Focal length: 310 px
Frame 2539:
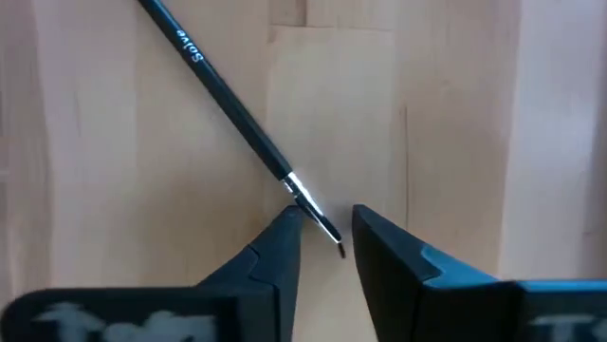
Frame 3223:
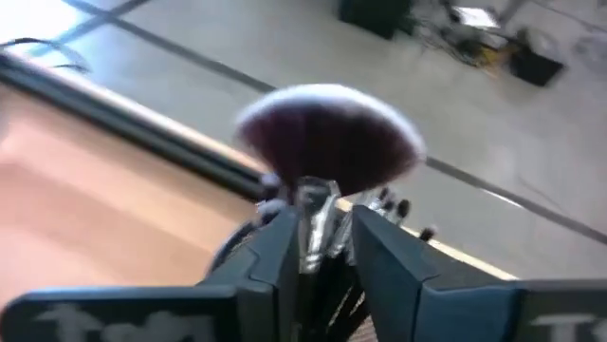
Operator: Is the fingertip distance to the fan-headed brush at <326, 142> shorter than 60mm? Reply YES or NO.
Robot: YES.
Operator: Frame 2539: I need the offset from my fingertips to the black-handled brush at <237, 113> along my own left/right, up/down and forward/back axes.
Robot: Left by 31mm, up by 38mm, forward by 2mm.
